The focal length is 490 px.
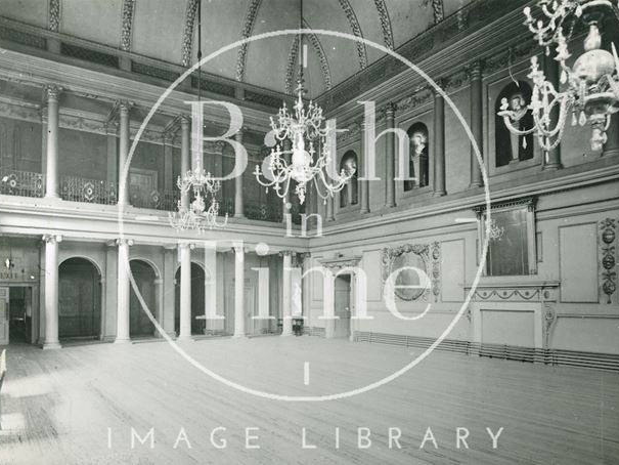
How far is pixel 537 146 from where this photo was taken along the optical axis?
31.2ft

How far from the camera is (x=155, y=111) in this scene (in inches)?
531

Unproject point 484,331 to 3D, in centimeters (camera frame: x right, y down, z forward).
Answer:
(355, 201, 995)

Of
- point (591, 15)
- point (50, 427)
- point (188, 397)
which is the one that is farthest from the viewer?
point (188, 397)

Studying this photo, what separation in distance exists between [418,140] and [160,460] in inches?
395

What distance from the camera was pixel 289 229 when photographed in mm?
15236

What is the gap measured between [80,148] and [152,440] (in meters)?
11.2

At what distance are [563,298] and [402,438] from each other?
5.58 m

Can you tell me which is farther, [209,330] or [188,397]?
[209,330]

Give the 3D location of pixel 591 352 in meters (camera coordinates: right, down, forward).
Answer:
(4.76, 2.03, 8.28)

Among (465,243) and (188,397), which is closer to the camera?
(188,397)

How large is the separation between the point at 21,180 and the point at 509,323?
39.4ft

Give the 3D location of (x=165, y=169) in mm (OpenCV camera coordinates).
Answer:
(-4441, -1935, 14949)

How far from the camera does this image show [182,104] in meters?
13.7

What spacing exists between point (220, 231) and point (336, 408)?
29.1 feet

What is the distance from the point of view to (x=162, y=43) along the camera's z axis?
13.8m

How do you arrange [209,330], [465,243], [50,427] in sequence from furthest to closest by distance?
[209,330], [465,243], [50,427]

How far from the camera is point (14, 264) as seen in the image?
1263cm

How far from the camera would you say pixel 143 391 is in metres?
6.70

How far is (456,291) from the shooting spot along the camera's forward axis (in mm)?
10757

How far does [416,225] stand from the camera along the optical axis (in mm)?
11828

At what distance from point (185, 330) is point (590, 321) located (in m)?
9.73

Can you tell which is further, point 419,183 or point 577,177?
point 419,183
